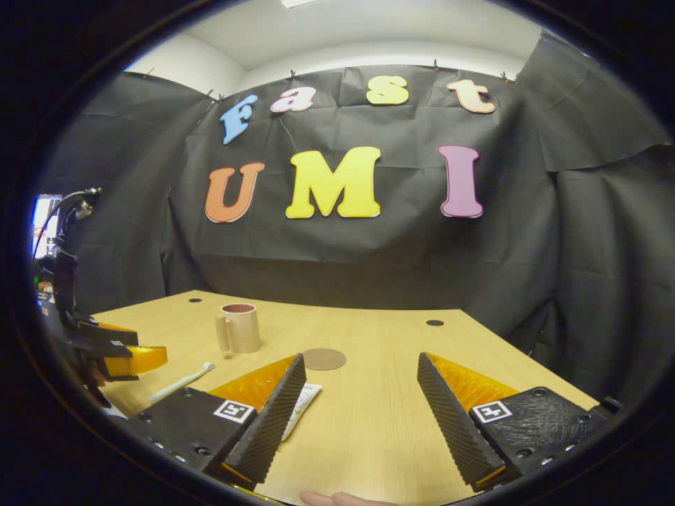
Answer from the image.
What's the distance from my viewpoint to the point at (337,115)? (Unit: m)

0.827 m.

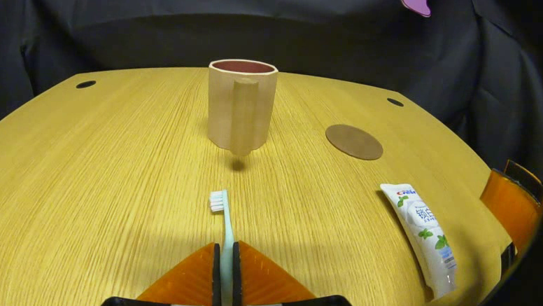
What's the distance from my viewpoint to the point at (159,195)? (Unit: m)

0.172 m.

